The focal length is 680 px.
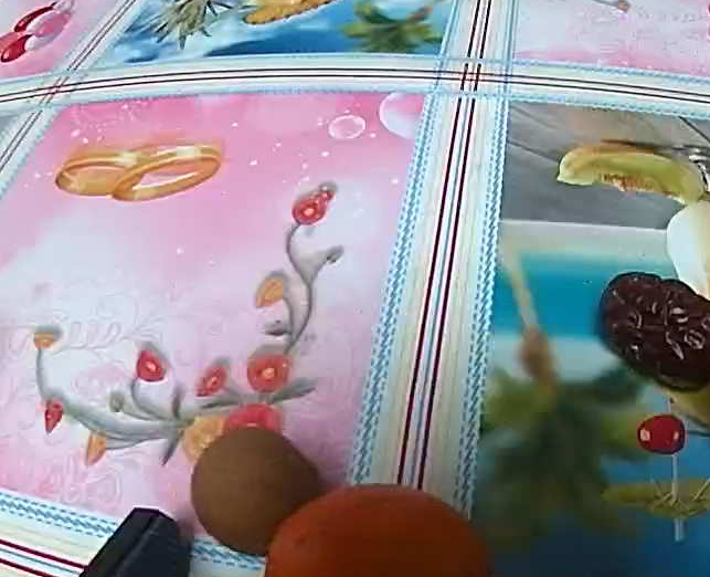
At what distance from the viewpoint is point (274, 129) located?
18.2cm

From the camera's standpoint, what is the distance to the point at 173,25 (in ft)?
0.761

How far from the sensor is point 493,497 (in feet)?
0.369

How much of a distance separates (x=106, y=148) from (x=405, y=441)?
0.421ft

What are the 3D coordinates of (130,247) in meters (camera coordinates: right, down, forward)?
(-0.056, -0.011, 0.163)

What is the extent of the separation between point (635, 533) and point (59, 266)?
145mm

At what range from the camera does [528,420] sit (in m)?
0.120

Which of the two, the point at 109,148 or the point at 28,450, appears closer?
the point at 28,450

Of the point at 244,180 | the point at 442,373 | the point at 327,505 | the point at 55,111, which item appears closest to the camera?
the point at 327,505

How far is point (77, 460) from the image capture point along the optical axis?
128 millimetres

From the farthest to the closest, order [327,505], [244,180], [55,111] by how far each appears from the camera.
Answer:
[55,111] > [244,180] > [327,505]

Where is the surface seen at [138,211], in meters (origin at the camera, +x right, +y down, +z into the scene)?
(-0.057, -0.020, 0.171)

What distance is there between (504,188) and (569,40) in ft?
0.243

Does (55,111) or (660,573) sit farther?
(55,111)

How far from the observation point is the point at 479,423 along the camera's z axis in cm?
12.1

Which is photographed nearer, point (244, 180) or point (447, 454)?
point (447, 454)

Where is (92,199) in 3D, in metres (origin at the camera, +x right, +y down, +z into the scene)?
(-0.073, -0.025, 0.177)

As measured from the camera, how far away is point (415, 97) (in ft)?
0.601

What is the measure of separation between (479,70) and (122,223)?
0.356ft

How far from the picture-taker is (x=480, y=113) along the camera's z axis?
17.6 centimetres

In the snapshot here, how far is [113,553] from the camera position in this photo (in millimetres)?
94

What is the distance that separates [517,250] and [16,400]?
11.8cm
